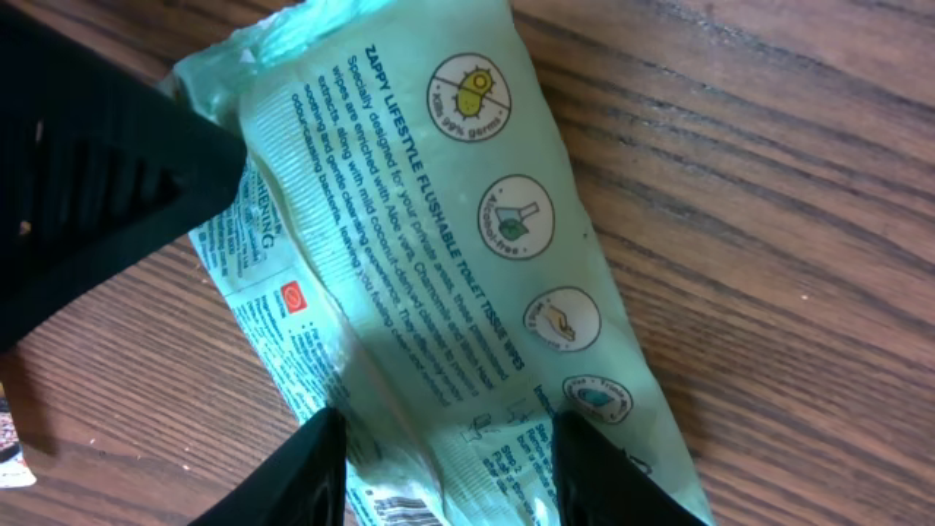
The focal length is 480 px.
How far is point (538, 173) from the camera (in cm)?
7.3
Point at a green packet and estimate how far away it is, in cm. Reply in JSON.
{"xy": [401, 254], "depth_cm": 7.6}
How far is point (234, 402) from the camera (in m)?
0.13
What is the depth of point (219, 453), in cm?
13.7
